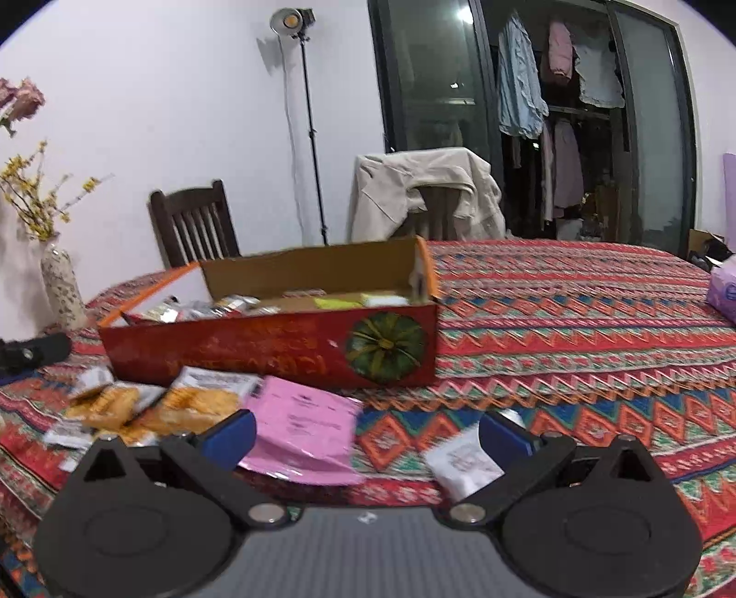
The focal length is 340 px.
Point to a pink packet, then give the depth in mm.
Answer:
(304, 428), 187 mm

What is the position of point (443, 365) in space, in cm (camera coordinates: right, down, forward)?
(6.3, 2.8, 28.5)

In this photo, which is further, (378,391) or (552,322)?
(552,322)

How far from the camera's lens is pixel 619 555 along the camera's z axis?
0.035 meters

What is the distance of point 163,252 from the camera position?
2.983ft

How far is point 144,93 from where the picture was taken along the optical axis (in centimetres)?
69.5

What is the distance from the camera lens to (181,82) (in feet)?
2.783

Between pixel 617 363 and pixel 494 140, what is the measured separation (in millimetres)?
1927

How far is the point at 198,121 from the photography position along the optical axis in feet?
3.227

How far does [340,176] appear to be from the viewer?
178.4cm

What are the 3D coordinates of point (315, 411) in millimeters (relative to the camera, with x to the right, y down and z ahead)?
(-33, 49, 205)

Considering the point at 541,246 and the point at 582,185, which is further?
the point at 582,185

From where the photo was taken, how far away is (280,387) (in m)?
0.215

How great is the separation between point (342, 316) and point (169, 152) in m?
1.073

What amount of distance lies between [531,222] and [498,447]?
3465 millimetres

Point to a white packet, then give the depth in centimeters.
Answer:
[465, 465], 16.5 centimeters

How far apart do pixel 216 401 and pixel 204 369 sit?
0.073 metres

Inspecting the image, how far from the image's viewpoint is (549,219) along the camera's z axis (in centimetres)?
279.0
